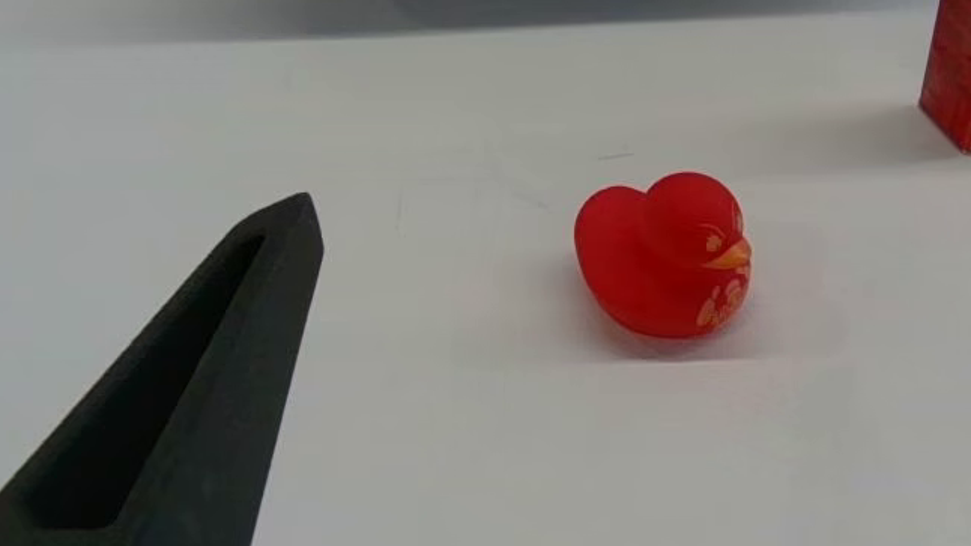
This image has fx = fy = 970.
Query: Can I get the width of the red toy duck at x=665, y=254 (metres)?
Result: Roughly 0.04 m
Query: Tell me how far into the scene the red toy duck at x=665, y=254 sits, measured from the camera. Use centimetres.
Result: Roughly 24 cm
